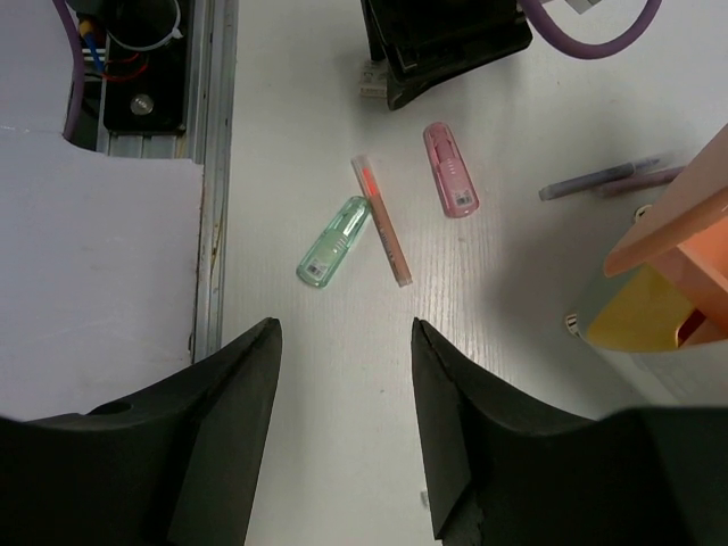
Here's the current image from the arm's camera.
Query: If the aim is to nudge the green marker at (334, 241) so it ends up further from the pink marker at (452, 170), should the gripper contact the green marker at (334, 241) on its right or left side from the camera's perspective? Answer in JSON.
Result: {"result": "right"}
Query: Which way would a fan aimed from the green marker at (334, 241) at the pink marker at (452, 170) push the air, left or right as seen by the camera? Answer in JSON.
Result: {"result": "right"}
